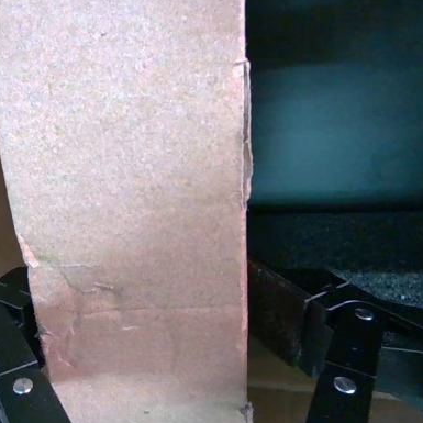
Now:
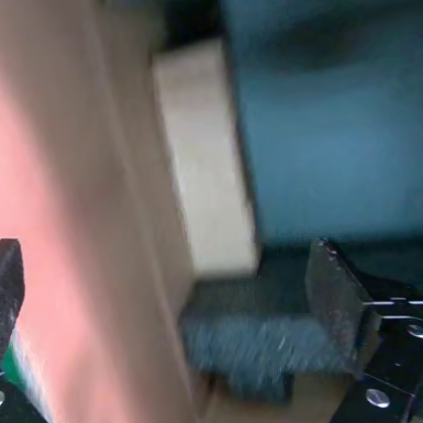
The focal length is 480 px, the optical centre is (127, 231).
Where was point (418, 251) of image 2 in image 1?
[382, 216]
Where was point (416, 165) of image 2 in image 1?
[390, 130]
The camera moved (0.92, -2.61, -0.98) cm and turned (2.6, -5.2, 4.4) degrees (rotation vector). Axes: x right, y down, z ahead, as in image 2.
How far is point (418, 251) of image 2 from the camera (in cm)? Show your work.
Match in image 1: (382, 216)
Lens distortion: small
Corrected for the turn = (382, 216) rotated by (-2.6, 5.2, -4.4) degrees = (439, 215)
Disparity in y = 215 - 251 = -36 px
Pixels from centre = 215 - 231 = -16 px
Depth = (focal length * move down - pixels from centre * move ahead) / disparity = (480 * (-2.61) - (-16) * (-0.98)) / (-36) = (-1252.8 - 15.68) / (-36) = -1268.48 / (-36) = 35.2 cm
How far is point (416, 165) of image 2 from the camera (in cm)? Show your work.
Match in image 1: (390, 130)
Lens distortion: small
Corrected for the turn = (390, 130) rotated by (-2.6, 5.2, -4.4) degrees = (438, 125)
Disparity in y = 125 - 165 = -40 px
Pixels from centre = 125 - 231 = -106 px
Depth = (focal length * move down - pixels from centre * move ahead) / disparity = (480 * (-2.61) - (-106) * (-0.98)) / (-40) = (-1252.8 - 103.88) / (-40) = -1356.68 / (-40) = 33.9 cm
